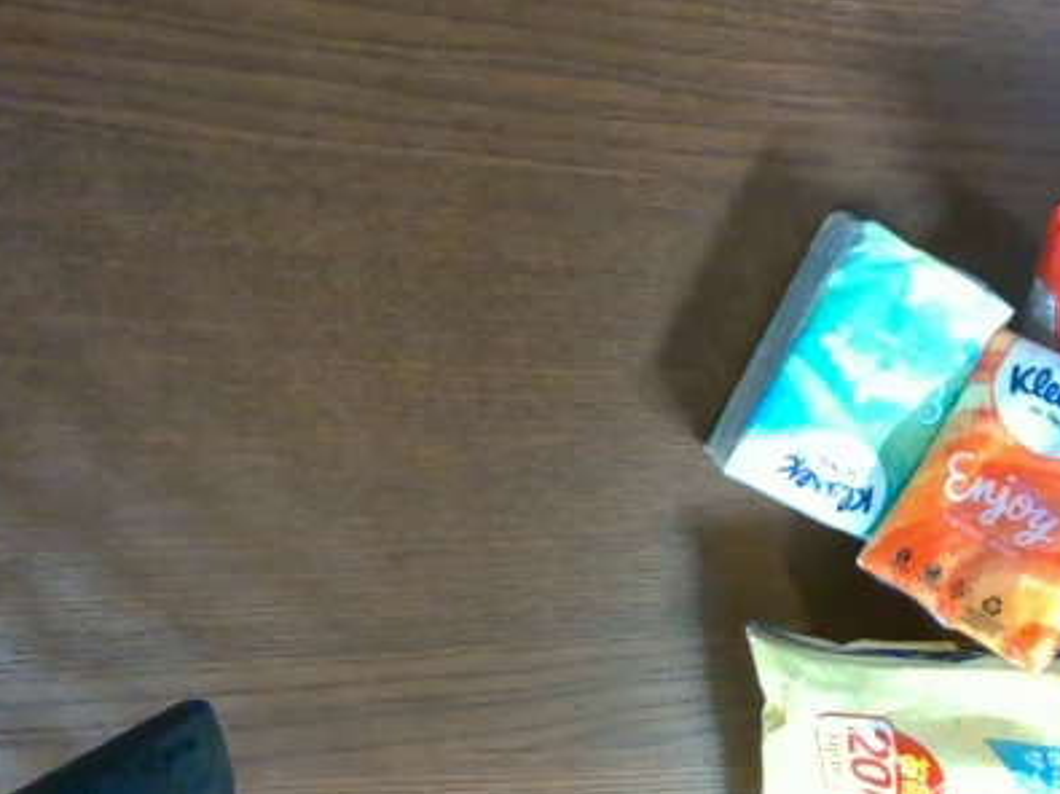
The estimated width of the teal tissue pack at (889, 317) is 5 cm.
A ruler laid along the teal tissue pack at (889, 317) would read about 7 cm.
